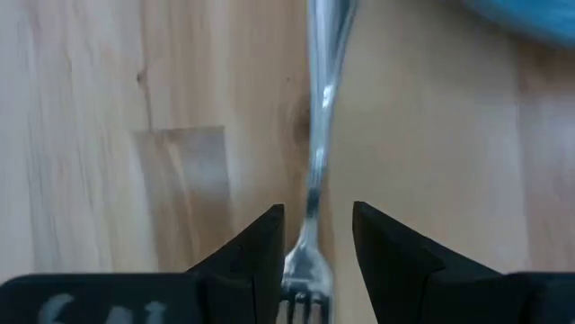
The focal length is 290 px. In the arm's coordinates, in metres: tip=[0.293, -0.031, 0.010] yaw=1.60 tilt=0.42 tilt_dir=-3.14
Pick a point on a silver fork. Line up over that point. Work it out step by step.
Silver fork: at (308, 278)
Spot straight below the gripper: (312, 211)
Gap right in the picture ≈ -0.002 m
Gap up in the picture ≈ -0.029 m
Picture right, in the arm's axes = (cos(yaw), sin(yaw)) = (cos(1.60), sin(1.60)) = (-0.029, 1.000)
Picture up, in the arm's axes = (-sin(yaw), cos(yaw)) = (-1.000, -0.029)
Move = gap right × picture right + gap up × picture up = -0.002 × (-0.029, 1.000) + (-0.029) × (-1.000, -0.029) = (0.029, -0.001) m
Goal = tip + move = (0.293, -0.031) + (0.029, -0.001) = (0.322, -0.032) m
Distance to move = √(0.029² + (-0.001)²) = 0.029 m
Already lined up (within 0.02 m)? 0.029 ≥ 0.02, so no
